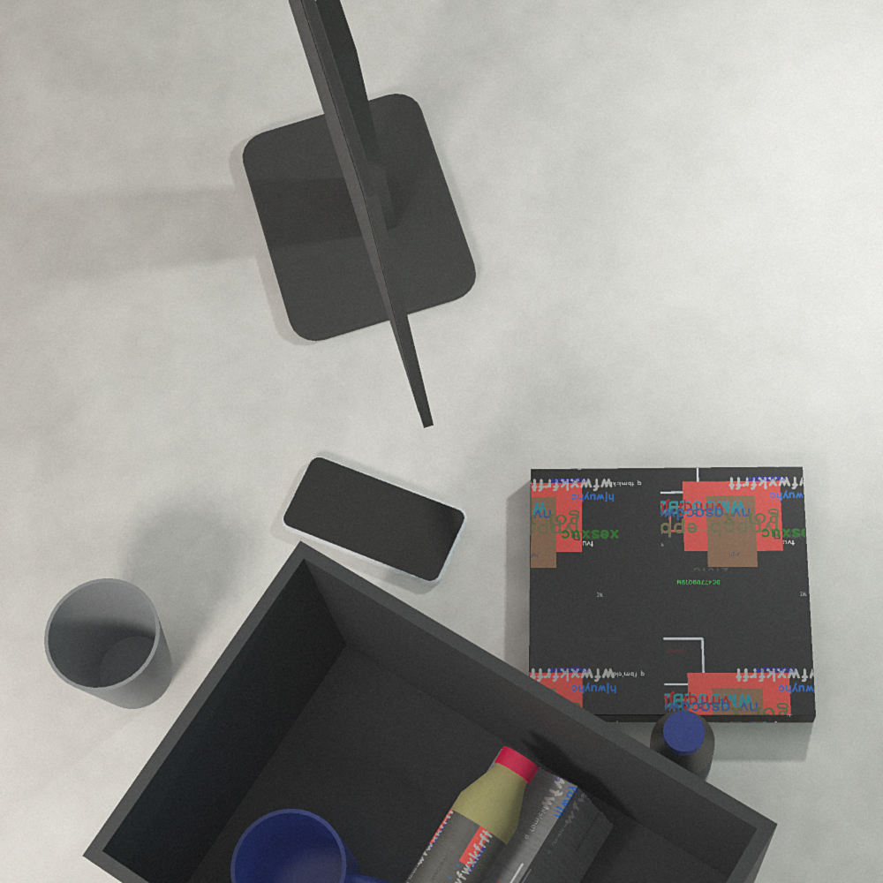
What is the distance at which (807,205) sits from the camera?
1.614 metres

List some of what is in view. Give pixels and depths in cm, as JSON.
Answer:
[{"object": "bottle", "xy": [478, 825], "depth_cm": 129.7}, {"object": "cup", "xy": [109, 644], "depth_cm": 150.6}]

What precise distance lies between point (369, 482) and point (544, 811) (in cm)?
33.9

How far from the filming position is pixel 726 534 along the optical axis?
1.480m

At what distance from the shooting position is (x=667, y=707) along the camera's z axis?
1430 mm

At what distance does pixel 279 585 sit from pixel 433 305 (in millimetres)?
400

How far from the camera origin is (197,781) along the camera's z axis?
133.1cm

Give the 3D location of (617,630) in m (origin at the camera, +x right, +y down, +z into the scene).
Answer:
(0.140, 0.150, 1.457)

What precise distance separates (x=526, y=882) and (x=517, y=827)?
40 millimetres

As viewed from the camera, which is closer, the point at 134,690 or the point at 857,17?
the point at 134,690

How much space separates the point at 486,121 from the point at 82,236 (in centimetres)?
38.2

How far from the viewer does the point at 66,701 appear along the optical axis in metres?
1.500

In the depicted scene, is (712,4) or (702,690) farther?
(712,4)

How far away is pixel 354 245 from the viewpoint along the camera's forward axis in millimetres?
1628

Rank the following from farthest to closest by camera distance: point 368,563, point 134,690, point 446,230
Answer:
point 446,230 > point 368,563 > point 134,690

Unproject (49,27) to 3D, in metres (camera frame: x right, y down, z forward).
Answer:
(-0.375, -0.397, 1.762)

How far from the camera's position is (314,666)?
1.445 m

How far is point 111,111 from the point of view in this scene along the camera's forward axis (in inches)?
67.64
